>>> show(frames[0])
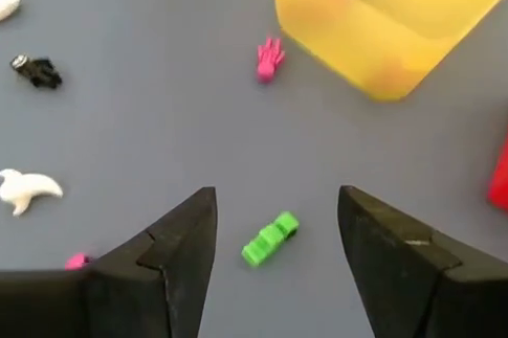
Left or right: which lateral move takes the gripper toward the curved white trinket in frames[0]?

left

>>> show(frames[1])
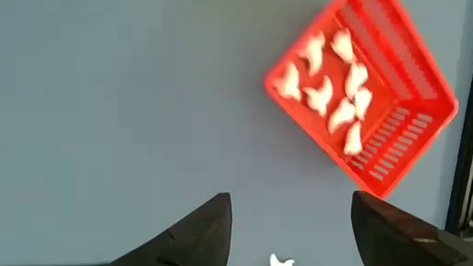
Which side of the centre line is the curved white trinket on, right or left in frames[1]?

right

